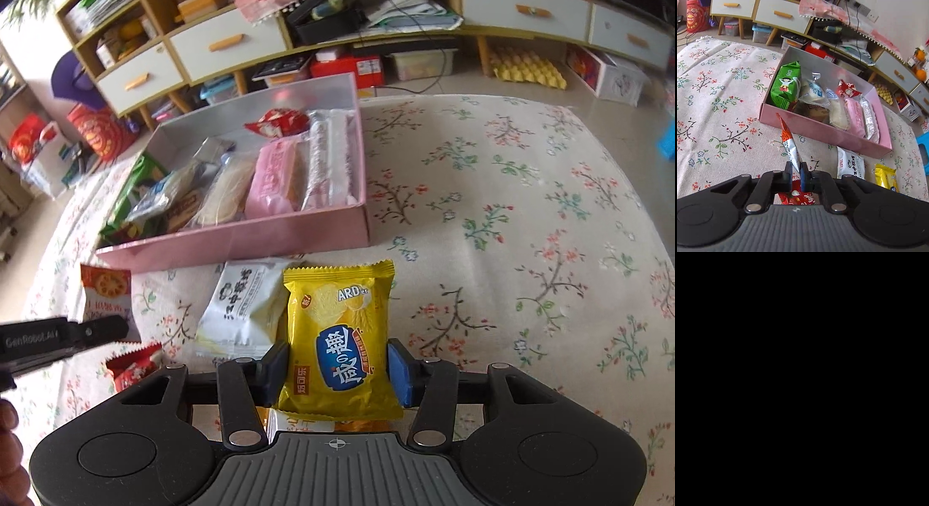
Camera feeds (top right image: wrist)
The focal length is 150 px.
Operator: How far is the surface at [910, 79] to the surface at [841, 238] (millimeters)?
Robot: The distance is about 1312 millimeters.
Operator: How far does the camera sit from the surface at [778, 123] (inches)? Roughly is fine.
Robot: Maybe 8 inches.
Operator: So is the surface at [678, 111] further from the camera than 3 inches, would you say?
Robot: Yes.
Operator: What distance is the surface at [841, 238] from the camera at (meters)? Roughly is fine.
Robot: Depth: 0.04 meters.
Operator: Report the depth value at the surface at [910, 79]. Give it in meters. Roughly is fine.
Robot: That's 0.91 meters.
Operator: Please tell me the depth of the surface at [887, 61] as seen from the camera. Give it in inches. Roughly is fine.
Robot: Close to 34 inches.
